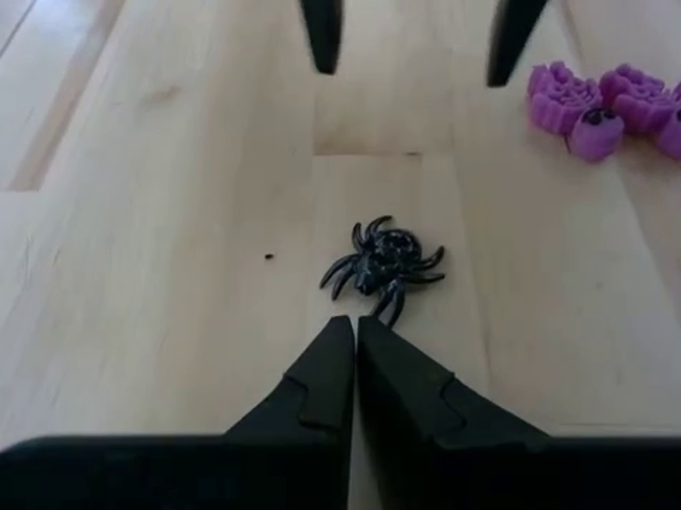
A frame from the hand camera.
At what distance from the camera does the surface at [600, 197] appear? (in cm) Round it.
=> 13 cm
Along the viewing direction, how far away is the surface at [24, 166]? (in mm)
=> 145 mm
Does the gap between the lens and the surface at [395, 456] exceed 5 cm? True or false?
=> True
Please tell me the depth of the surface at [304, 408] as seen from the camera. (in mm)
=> 64 mm
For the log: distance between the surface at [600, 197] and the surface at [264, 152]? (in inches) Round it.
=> 4 in
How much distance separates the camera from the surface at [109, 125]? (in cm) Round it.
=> 15 cm
